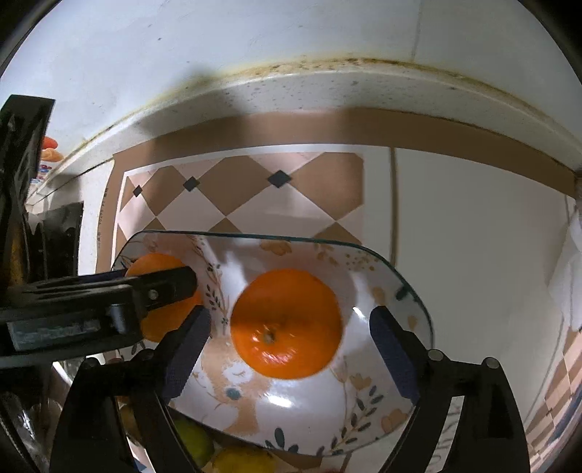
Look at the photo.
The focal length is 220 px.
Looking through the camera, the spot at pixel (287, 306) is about 9.8 cm away.
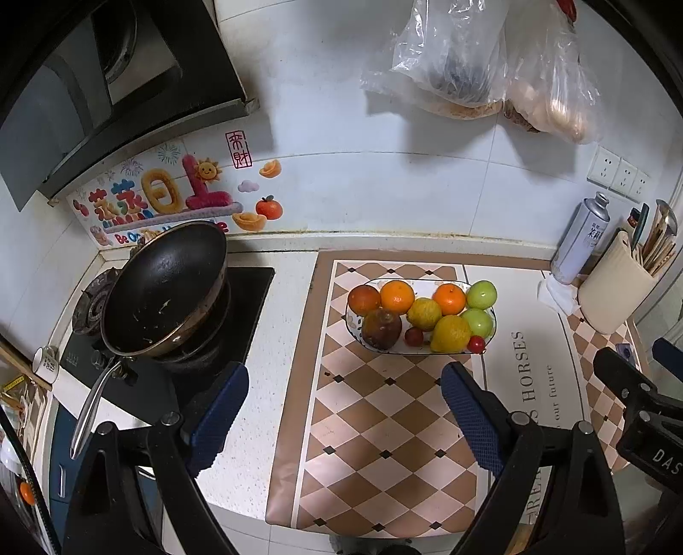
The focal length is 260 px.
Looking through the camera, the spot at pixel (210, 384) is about 40.7 cm away.
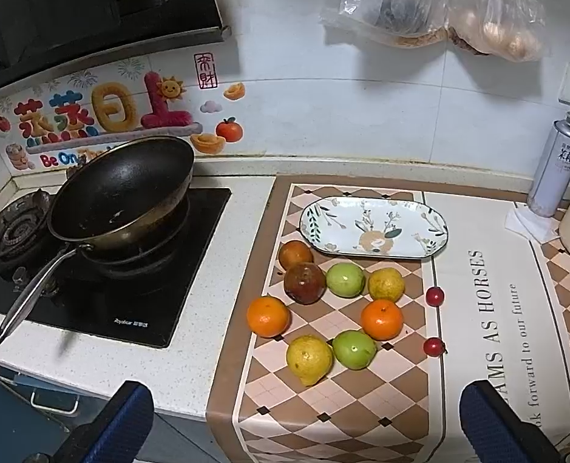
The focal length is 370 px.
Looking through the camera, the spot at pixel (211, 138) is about 83.1 cm away.
